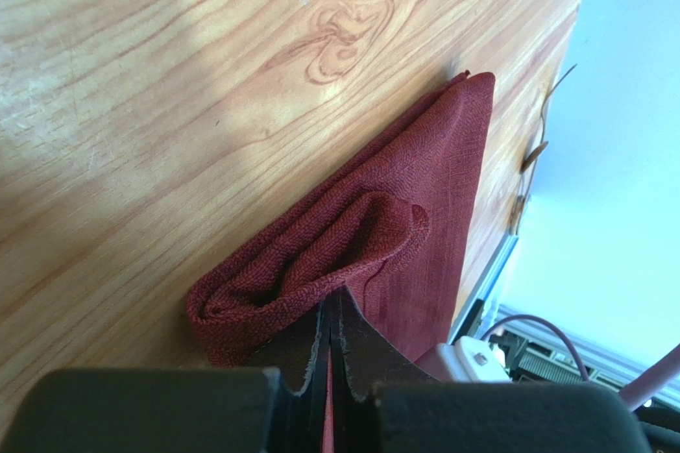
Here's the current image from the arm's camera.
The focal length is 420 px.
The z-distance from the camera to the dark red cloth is 14.0 centimeters.
